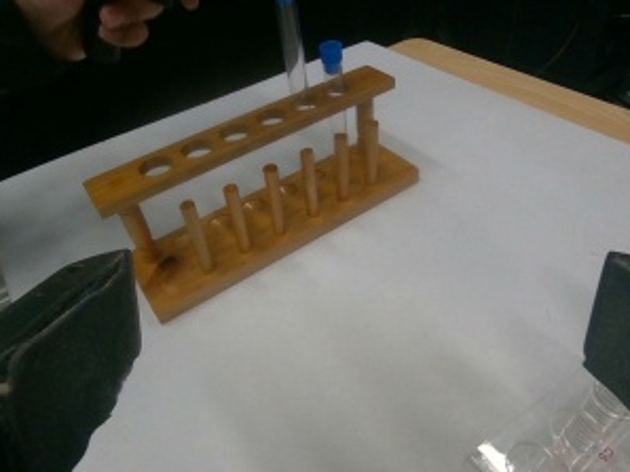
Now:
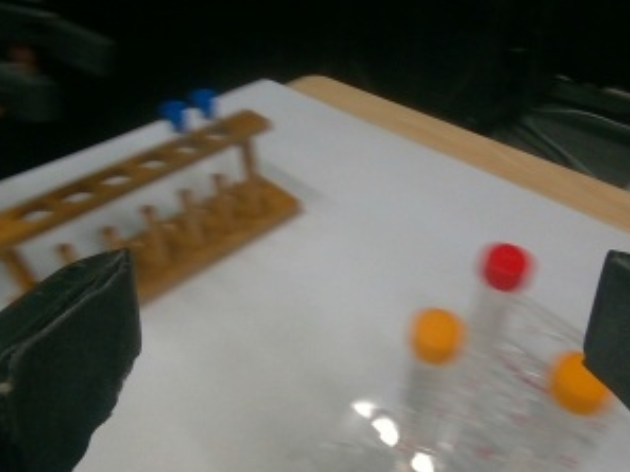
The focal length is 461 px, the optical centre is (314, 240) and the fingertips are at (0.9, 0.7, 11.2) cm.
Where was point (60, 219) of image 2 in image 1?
[182, 175]
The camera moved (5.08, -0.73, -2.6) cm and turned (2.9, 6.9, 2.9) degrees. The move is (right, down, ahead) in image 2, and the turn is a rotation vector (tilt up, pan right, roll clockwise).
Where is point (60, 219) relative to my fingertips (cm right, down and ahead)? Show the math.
In image 1: (182, 175)
Lens distortion: small
Corrected for the turn = (182, 175) rotated by (-2.9, -6.9, -2.9) degrees = (118, 205)
Parallax in x = 118 - 60 = 58 px
Pixels from centre = 118 - 314 = -196 px
Depth = (focal length × move right - pixels from centre × move ahead) / parallax = (461 × 5.08 - (-196) × (-2.6)) / 58 = (2341.88 - 509.6) / 58 = 1832.28 / 58 = 31.6 cm
Right of the camera = (x - centre x) × depth / focal length = (60 - 314) × 31.6 / 461 = -17.4 cm
Down from the camera = (y - centre y) × depth / focal length = (219 - 240) × 31.6 / 461 = -1.4 cm
Offset = (right, down, depth) - fingertips = (-17.4, -1.4, 31.6) - (0.9, 0.7, 11.2) = (-18.3, -2.1, 20.4) cm
Is that point where the fingertips would close? no
